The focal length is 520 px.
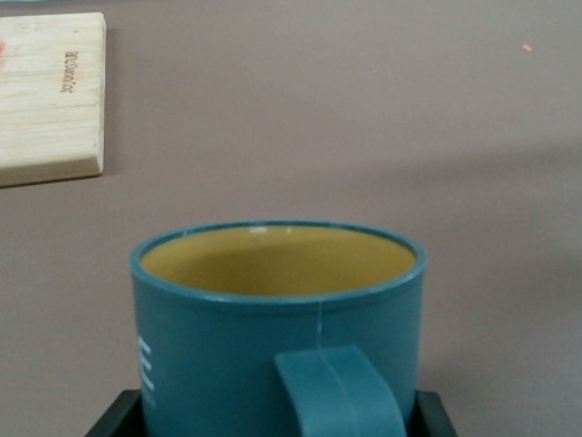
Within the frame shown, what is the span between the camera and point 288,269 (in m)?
0.167

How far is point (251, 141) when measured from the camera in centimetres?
38.6

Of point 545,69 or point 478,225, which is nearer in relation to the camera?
point 478,225

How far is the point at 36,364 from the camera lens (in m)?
0.245

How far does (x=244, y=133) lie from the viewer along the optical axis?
15.46 inches

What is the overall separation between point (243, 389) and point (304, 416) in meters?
0.016

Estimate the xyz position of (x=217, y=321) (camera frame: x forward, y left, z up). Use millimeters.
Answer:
(104, 15, -21)

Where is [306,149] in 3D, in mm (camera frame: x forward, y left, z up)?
(379, -12, 50)

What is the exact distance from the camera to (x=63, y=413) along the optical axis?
228 millimetres

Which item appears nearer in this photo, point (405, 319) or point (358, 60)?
point (405, 319)

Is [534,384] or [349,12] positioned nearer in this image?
[534,384]

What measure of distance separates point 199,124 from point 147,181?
0.246 feet

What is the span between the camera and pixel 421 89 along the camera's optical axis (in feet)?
1.484

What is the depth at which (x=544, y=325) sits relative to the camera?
0.269 m

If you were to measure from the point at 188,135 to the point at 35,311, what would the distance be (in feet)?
0.564

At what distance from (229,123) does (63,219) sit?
0.144 m

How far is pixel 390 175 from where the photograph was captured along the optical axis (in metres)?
0.361

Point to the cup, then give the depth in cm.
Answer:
(280, 348), 10.4 cm
